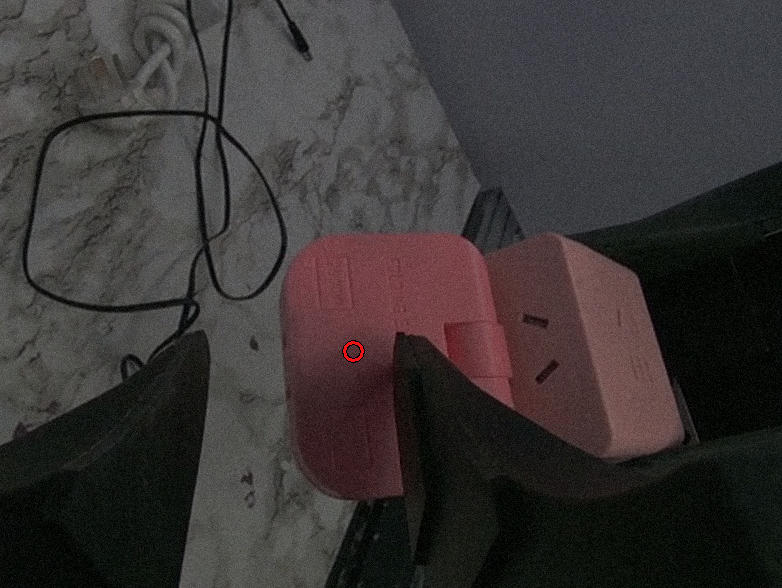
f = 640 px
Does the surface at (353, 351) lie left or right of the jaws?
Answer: Right.
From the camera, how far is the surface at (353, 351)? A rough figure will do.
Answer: 0.16 metres.
